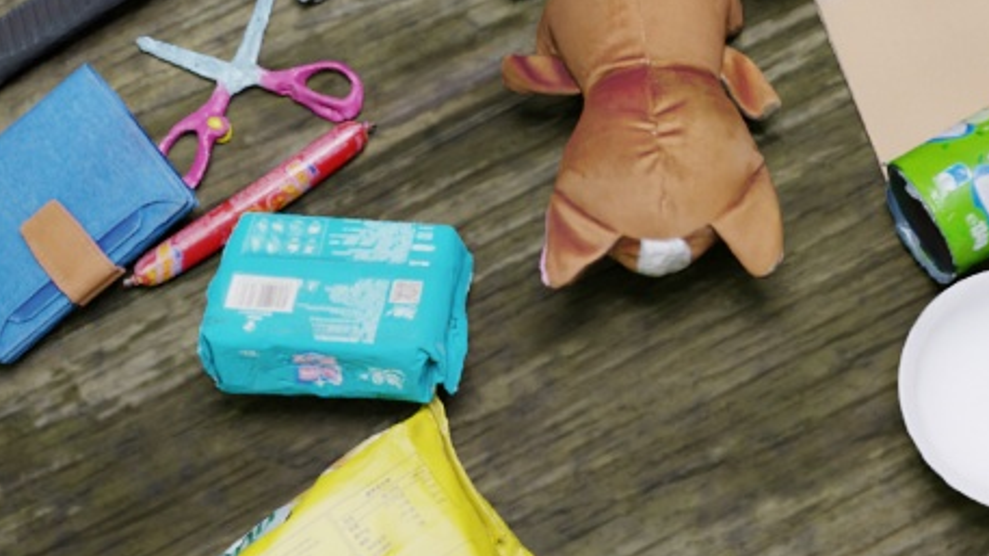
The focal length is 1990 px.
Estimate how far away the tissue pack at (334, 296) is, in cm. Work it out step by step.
Opposite edges: (201, 319), (468, 319)
Actual size ≈ 13.4 cm
Size in the image = 468 - 201 = 267 px
Distance from the camera = focal length × actual size / size in the image = 1990 × 13.4 / 267 = 99.9 cm
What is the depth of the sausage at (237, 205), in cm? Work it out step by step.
Opposite edges: (127, 286), (369, 125)
Actual size ≈ 15.4 cm
Size in the image = √((369 - 127)² + (286 - 125)²) = 291 px
Distance from the camera = focal length × actual size / size in the image = 1990 × 15.4 / 291 = 105.3 cm
